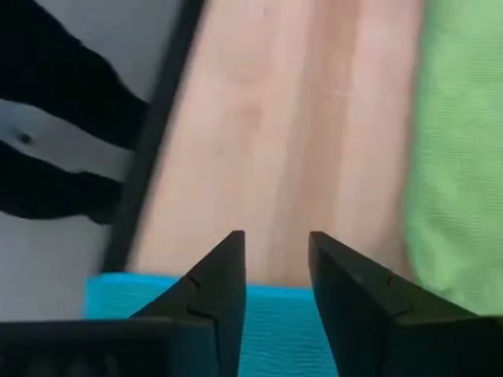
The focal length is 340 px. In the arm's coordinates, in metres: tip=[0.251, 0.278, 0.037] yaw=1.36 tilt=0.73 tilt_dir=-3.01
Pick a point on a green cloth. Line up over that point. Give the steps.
Green cloth: pixel (498, 193)
Where the gripper would land: (308, 262)
Gap right in the picture ~ 0.079 m
Gap up in the picture ~ 0.025 m
Picture right, in the arm's axes = (cos(yaw), sin(yaw)) = (cos(1.36), sin(1.36)) = (0.209, 0.978)
Picture up, in the arm's axes = (-sin(yaw), cos(yaw)) = (-0.978, 0.209)
Move = gap right * picture right + gap up * picture up = 0.079 * (0.209, 0.978) + 0.025 * (-0.978, 0.209) = (-0.008, 0.082) m
New position = tip + move = (0.251, 0.278) + (-0.008, 0.082) = (0.243, 0.360) m
Length of the move = sqrt((-0.008)**2 + 0.082**2) = 0.082 m
Lined up before the move (within 0.02 m)? 0.082 >= 0.02, so no
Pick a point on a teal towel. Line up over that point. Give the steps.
Teal towel: pixel (283, 346)
Where the gripper would land: (308, 262)
Gap right in the picture ~ -0.012 m
Gap up in the picture ~ -0.034 m
Picture right, in the arm's axes = (cos(yaw), sin(yaw)) = (cos(1.36), sin(1.36)) = (0.209, 0.978)
Picture up, in the arm's axes = (-sin(yaw), cos(yaw)) = (-0.978, 0.209)
Move = gap right * picture right + gap up * picture up = -0.012 * (0.209, 0.978) + (-0.034) * (-0.978, 0.209) = (0.031, -0.019) m
New position = tip + move = (0.251, 0.278) + (0.031, -0.019) = (0.282, 0.259) m
Length of the move = sqrt(0.031**2 + (-0.019)**2) = 0.036 m
Lined up before the move (within 0.02 m)? 0.036 >= 0.02, so no
